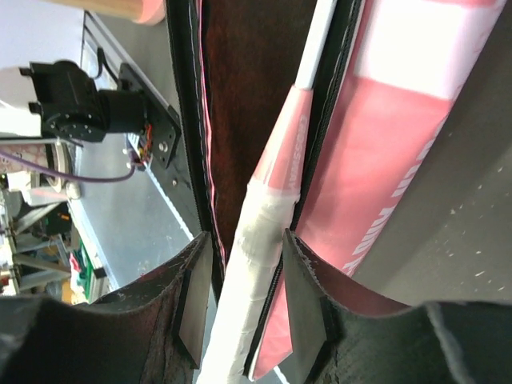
Find: distance between gripper tips and the white taped racket handle seen at (x=256, y=217). A rough figure will do.
1 cm
